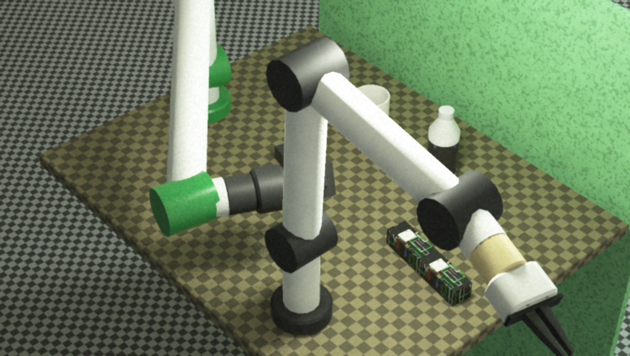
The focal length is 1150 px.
Measured from the camera, the bottle seen at 444,139 is 226 centimetres away.
Measured from the camera, the box seen at 429,263 is 210 centimetres away.
Measured from the camera, the surface at 305,29 is 277 centimetres away.
